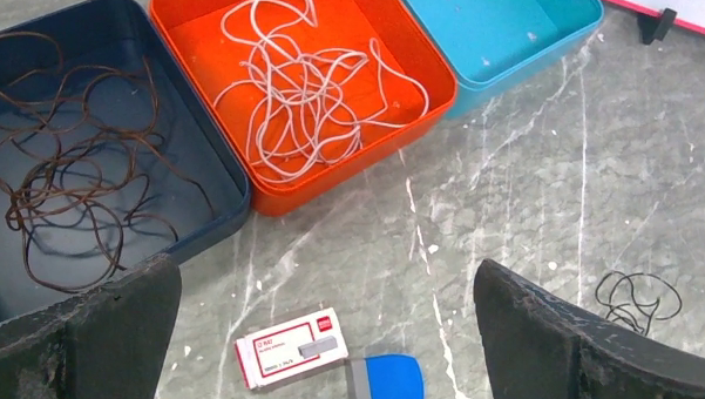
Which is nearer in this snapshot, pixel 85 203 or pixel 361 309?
pixel 85 203

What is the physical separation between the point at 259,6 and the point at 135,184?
192 millimetres

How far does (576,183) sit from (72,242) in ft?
1.41

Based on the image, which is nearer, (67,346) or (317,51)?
(67,346)

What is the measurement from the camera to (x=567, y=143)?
0.49m

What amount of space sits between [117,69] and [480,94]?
29.5 centimetres

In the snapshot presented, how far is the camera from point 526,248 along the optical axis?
443mm

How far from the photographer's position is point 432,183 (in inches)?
17.27

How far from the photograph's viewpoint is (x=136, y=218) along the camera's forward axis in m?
0.37

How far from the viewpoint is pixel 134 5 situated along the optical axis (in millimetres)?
357

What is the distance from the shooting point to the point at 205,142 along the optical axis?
39.6 centimetres

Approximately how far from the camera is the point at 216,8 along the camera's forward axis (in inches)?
16.93

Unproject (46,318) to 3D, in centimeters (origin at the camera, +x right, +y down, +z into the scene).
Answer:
(-5.7, 2.2, 9.2)

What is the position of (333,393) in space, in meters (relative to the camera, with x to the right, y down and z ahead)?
(-0.014, 0.142, 0.367)

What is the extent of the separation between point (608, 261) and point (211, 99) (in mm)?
376

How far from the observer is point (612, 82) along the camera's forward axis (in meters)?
0.53

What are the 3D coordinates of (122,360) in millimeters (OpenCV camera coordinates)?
(-51, 35, 110)

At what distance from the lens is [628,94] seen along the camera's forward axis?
52.8cm

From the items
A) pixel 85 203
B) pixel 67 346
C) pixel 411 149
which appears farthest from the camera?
pixel 411 149

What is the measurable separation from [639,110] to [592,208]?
0.440 feet

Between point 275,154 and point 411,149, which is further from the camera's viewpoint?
point 411,149

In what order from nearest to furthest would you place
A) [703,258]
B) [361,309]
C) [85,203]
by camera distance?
[85,203] < [361,309] < [703,258]

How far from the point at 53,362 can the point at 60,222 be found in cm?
31.2
